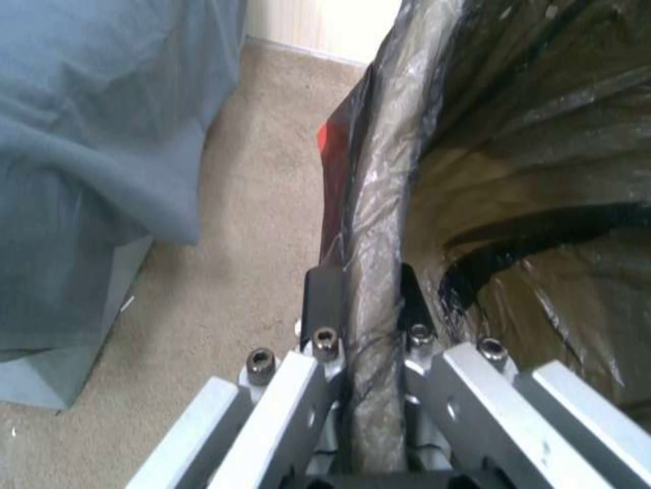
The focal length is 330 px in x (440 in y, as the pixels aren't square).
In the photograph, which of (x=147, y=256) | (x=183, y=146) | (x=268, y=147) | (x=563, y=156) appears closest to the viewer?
(x=563, y=156)

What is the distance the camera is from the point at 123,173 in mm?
275

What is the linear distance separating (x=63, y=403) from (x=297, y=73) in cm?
64.2

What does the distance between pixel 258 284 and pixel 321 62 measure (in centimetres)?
52.6

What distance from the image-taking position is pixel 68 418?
1.169 feet

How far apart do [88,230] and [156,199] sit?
0.190ft

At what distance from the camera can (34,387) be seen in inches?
13.18

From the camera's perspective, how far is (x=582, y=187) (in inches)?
7.25

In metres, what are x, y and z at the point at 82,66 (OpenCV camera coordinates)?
(-0.172, -0.096, 0.232)

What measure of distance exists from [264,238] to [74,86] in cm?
30.8

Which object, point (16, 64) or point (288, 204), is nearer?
point (16, 64)

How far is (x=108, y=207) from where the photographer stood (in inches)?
11.34

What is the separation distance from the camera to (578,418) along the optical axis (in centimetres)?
7.2

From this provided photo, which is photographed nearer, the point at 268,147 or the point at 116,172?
the point at 116,172

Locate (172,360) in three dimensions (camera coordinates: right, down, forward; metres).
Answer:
(-0.186, 0.104, 0.402)

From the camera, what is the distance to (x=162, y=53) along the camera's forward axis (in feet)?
1.006

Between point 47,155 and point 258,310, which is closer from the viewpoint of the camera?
point 47,155

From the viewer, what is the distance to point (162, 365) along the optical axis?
1.305 feet

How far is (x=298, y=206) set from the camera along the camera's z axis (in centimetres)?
56.2

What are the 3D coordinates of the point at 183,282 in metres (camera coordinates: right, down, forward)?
(-0.196, 0.037, 0.457)

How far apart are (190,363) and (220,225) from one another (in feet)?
0.563

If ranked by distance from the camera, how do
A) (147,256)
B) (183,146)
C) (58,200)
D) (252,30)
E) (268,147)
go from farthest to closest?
(252,30) > (268,147) > (147,256) > (183,146) > (58,200)

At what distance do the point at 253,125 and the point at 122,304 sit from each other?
0.345 m
